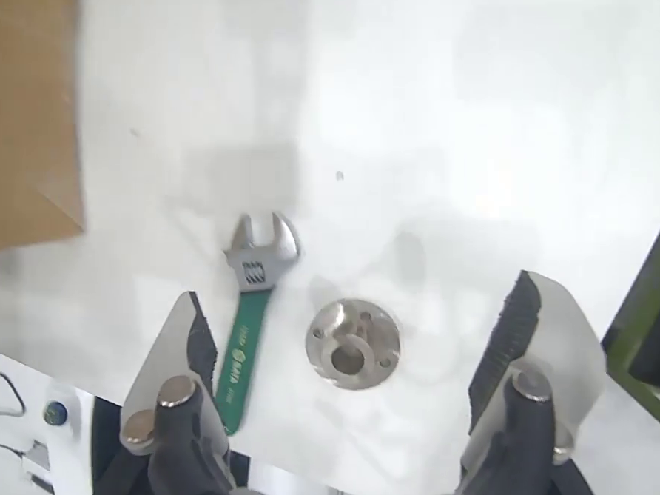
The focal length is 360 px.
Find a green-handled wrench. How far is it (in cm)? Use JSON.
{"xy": [251, 314], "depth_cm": 21.4}
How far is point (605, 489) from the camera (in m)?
0.92
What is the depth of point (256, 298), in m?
0.21
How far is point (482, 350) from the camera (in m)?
0.20
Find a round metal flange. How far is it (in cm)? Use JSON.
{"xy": [351, 342], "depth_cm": 19.2}
